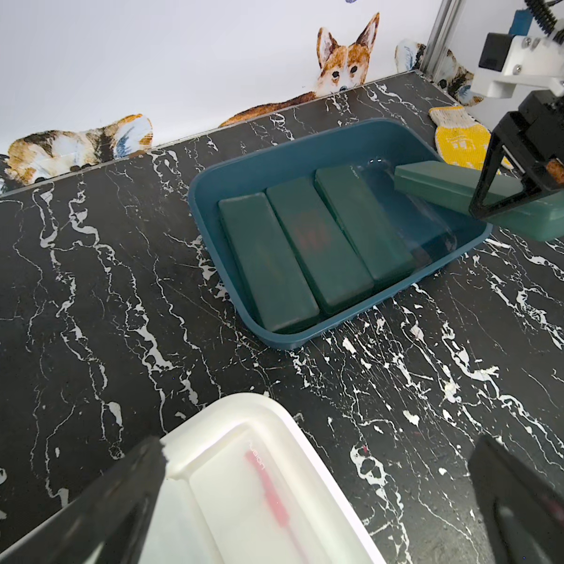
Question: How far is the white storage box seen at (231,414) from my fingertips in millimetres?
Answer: roughly 207 millimetres

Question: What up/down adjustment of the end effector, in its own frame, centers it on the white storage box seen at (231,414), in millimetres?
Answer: 139 millimetres down

